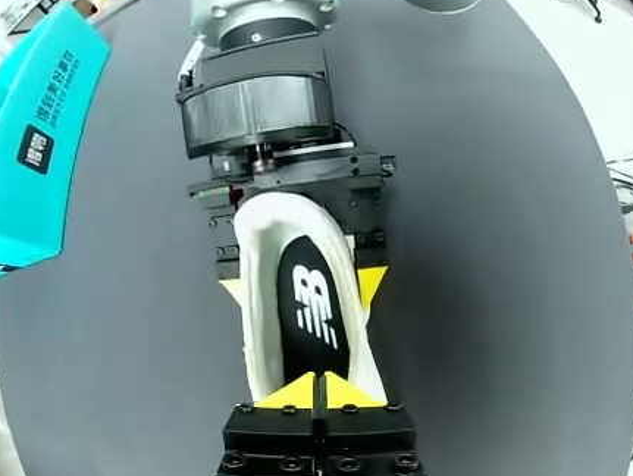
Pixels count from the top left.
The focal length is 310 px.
(1) Need depth of the spot at pixel (x=193, y=442) from the camera. Answer in a sentence.
Solution: The spot at pixel (x=193, y=442) is at a depth of 23.6 centimetres.
(2) If I'm looking through this camera, how far away is the spot at pixel (x=395, y=224)? Answer in a sentence.
Solution: By my estimate, the spot at pixel (x=395, y=224) is 25.9 centimetres from the camera.
(3) Measure the spot at pixel (x=539, y=231) to the spot at pixel (x=395, y=224), straight line. Answer in a sentence.
Solution: As the crow flies, the spot at pixel (x=539, y=231) to the spot at pixel (x=395, y=224) is 14.4 centimetres.
